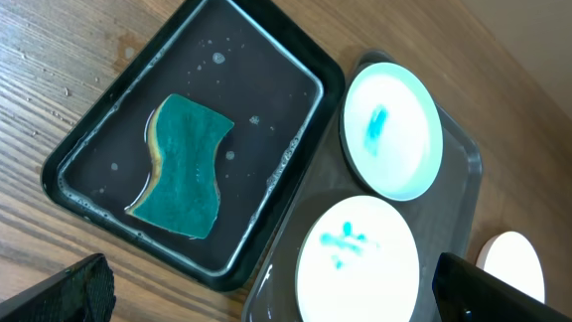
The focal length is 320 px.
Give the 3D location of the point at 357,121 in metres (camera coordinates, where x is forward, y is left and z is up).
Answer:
(0.418, -0.091, 0.051)

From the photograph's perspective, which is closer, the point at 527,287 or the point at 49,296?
the point at 49,296

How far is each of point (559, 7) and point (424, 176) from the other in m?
0.394

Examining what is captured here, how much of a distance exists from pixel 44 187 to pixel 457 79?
0.592m

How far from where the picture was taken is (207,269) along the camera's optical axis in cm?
29.9

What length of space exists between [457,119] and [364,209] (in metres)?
0.265

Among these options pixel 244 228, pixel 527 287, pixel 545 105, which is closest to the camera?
pixel 244 228

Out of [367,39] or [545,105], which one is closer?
[367,39]

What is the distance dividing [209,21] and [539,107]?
72.4cm

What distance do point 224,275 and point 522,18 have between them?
672 mm

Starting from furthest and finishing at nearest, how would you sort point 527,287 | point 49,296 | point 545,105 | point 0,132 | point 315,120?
1. point 545,105
2. point 527,287
3. point 315,120
4. point 0,132
5. point 49,296

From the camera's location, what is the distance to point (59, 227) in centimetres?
25.0

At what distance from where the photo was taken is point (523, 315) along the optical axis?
64mm

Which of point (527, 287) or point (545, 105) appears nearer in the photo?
point (527, 287)

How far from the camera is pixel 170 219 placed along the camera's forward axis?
263mm

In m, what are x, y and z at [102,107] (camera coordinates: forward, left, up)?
(0.254, 0.148, 0.043)

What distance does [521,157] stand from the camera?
0.636 meters

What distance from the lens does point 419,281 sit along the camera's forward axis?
44.8 cm

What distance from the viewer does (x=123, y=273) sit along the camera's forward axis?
270 millimetres

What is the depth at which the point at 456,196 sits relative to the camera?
1.679ft

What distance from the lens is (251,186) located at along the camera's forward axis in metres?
0.332

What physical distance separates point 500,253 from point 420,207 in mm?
196

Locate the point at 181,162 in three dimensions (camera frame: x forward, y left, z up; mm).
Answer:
(272, 90, -1)
